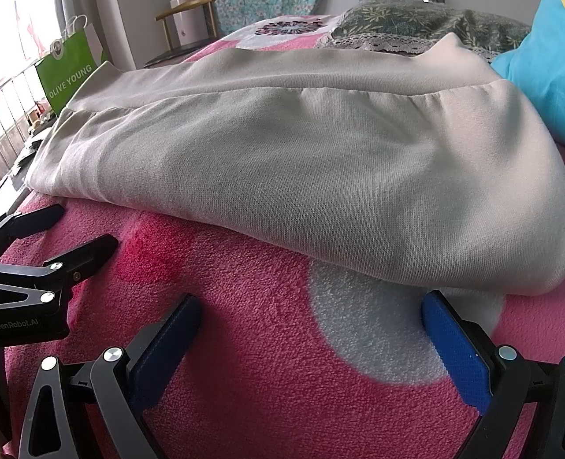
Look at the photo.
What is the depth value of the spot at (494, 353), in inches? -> 2.2 in
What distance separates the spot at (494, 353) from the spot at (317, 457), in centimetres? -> 6.9 cm
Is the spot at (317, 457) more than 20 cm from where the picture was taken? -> no
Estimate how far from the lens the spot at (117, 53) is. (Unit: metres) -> 1.443 m
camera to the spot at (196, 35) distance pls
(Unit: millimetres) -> 1570 mm
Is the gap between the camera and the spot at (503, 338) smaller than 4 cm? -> no
